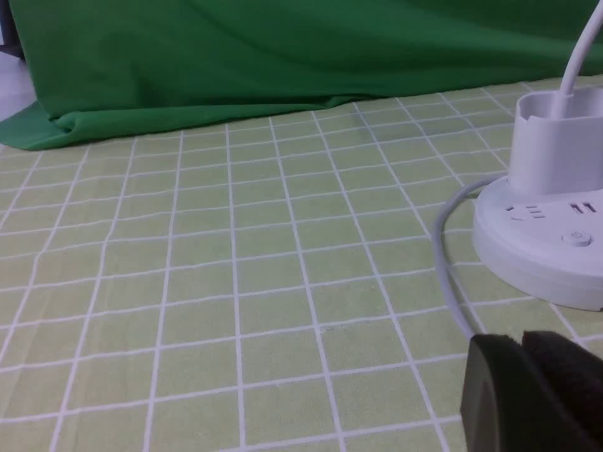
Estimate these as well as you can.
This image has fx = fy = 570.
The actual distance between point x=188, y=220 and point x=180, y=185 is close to 65 mm.
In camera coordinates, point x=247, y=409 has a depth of 300 mm.
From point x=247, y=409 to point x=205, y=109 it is 404 mm.
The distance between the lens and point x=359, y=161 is 523 mm.
